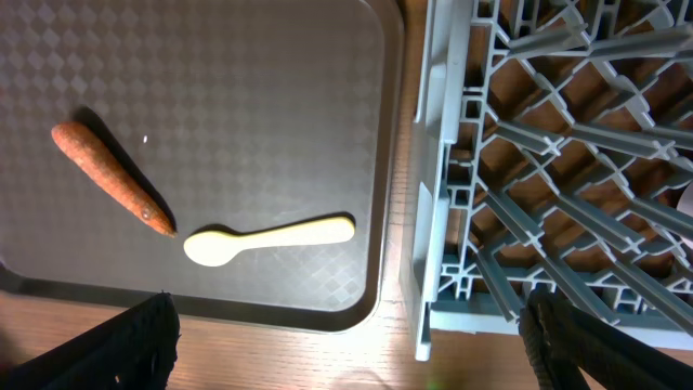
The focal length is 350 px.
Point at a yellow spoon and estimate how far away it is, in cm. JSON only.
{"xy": [212, 247], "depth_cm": 32.0}
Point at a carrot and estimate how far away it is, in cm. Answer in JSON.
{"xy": [78, 142], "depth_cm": 28.2}
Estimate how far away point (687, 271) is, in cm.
27.1
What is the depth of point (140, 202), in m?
0.30
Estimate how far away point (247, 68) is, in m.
0.28
